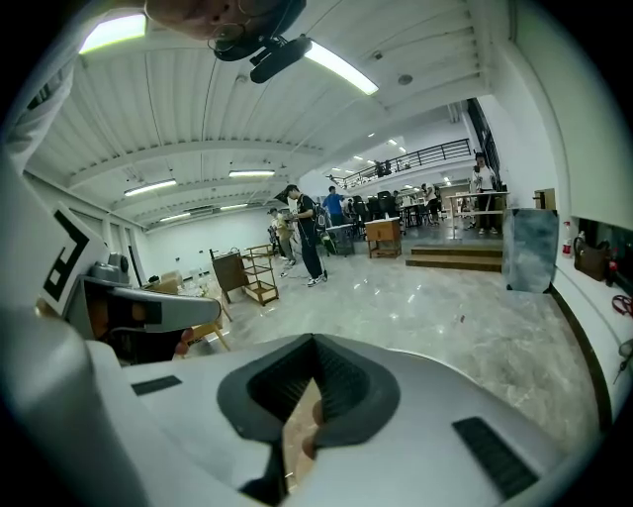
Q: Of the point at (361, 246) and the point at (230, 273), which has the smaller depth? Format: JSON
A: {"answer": "point at (230, 273)"}
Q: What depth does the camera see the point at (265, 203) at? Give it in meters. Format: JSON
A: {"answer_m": 4.93}
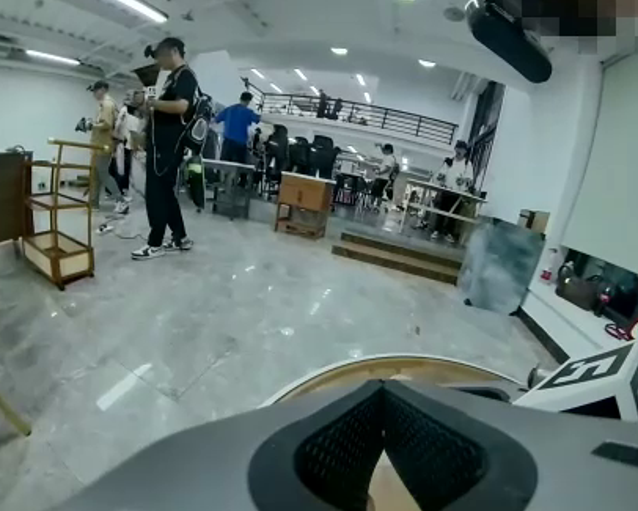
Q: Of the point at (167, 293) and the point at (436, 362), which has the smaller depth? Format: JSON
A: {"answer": "point at (436, 362)"}
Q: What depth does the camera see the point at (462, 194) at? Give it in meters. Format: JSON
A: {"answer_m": 2.57}
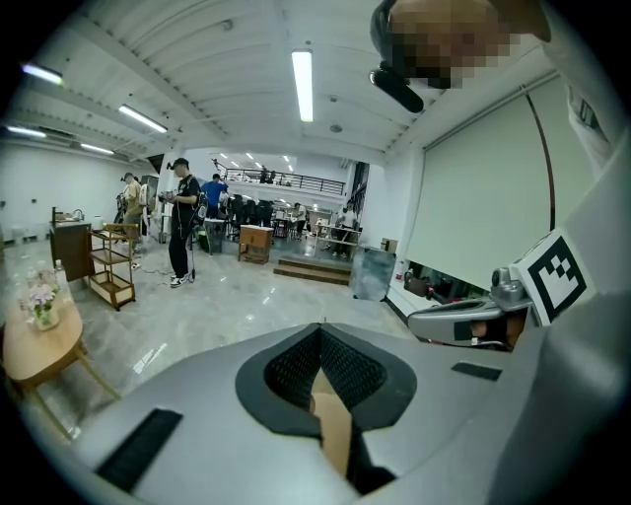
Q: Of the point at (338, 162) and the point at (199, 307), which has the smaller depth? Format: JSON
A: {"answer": "point at (199, 307)"}
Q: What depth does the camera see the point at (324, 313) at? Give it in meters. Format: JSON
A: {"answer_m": 1.64}
